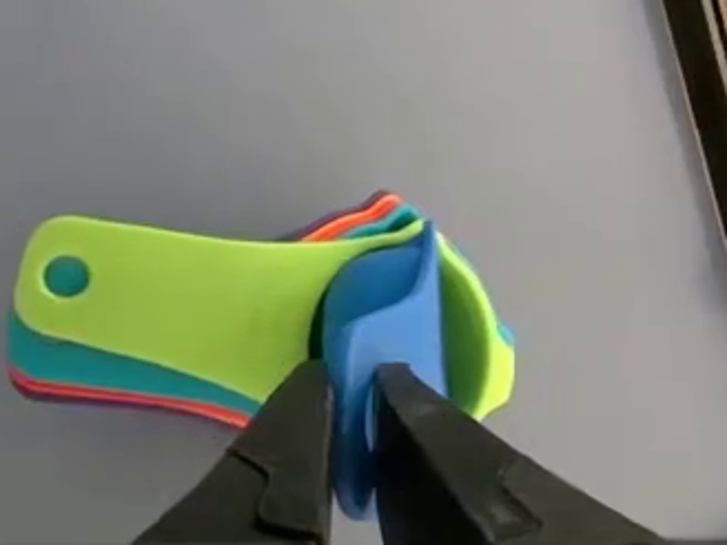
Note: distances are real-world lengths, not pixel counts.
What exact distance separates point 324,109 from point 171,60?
60mm

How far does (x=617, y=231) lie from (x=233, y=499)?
320 mm

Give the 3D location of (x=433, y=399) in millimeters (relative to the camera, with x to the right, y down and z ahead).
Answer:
(8, 16, 90)

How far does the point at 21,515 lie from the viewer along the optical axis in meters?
0.209

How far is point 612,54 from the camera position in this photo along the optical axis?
14.23 inches

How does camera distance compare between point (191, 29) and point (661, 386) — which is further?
point (661, 386)

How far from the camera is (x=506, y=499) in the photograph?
6.6cm

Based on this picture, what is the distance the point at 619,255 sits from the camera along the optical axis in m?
0.354

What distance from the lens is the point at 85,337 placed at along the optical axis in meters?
0.136

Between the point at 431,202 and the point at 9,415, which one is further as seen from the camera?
the point at 431,202

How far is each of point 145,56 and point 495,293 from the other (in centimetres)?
16.9

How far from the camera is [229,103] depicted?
25.4cm

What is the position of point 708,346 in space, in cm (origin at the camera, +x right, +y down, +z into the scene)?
(17.5, 3.8, 38.3)

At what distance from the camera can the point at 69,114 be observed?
22.5cm

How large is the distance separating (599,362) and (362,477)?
267mm

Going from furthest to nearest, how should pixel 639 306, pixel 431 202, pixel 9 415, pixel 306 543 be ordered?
pixel 639 306
pixel 431 202
pixel 9 415
pixel 306 543

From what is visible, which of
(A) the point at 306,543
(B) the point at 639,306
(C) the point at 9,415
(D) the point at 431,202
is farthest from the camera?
(B) the point at 639,306

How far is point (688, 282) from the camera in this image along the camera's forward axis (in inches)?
14.90

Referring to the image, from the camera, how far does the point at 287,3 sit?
0.269 metres

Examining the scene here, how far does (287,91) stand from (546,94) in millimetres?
131

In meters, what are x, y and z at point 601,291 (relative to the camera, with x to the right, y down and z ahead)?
(0.110, 0.009, 0.346)

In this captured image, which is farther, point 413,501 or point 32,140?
point 32,140
